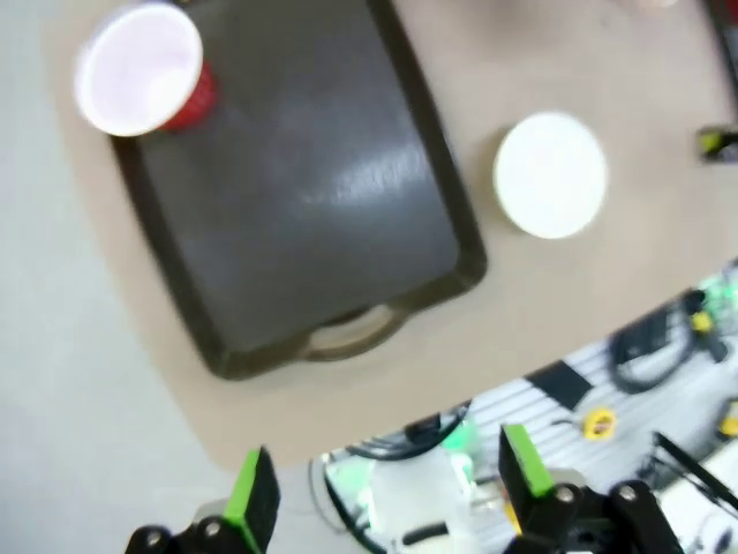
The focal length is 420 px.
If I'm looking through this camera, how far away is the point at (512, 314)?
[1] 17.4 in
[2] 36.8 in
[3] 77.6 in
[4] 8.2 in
1
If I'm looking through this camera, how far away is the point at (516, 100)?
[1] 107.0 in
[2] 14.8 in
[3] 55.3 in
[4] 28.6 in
2
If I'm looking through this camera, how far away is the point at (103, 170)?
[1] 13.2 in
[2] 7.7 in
1
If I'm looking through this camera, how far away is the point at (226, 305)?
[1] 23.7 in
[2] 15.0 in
2
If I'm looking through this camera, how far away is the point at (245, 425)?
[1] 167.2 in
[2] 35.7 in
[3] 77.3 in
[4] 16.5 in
4
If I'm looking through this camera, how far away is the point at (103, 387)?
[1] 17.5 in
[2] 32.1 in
1
